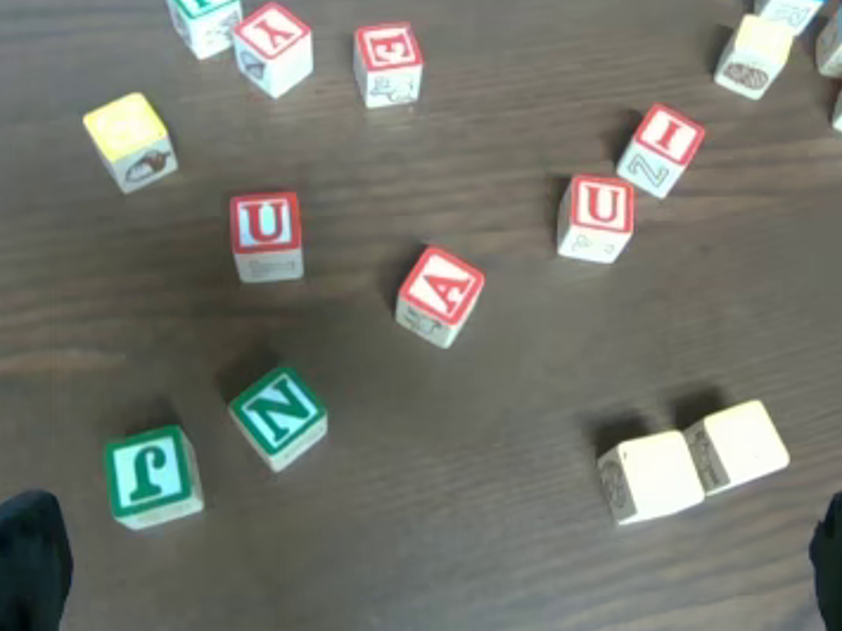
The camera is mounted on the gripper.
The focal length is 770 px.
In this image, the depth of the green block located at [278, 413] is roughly 311 mm.
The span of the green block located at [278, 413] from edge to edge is 31 mm.
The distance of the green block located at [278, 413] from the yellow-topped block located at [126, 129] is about 157 mm.
